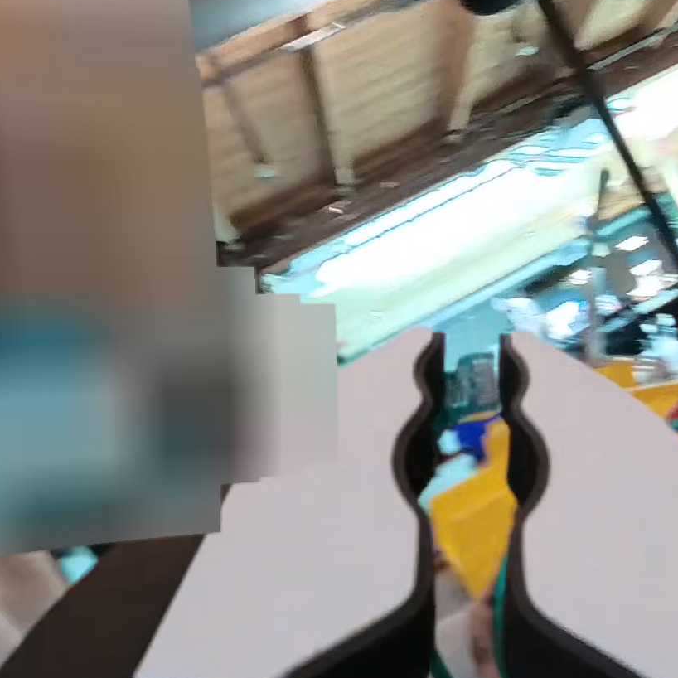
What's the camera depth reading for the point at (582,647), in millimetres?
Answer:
63
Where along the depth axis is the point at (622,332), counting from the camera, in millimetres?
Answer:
4530
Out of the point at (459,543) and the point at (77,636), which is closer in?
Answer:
point at (77,636)
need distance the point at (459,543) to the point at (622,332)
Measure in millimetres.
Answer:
4420
